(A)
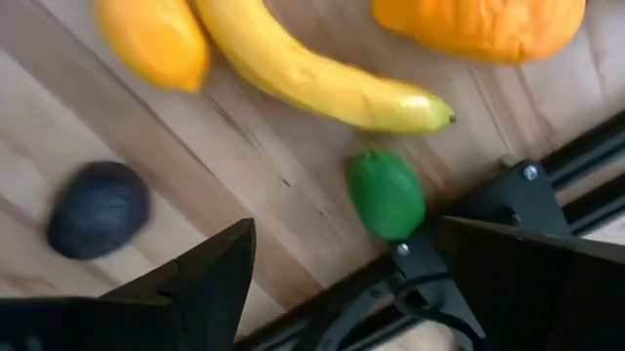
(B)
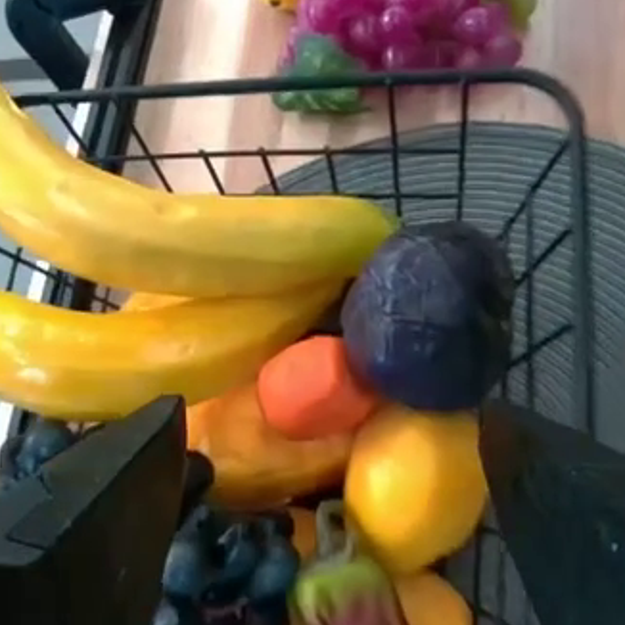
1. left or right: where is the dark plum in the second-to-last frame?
Left
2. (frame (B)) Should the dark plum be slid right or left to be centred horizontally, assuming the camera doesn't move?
Left
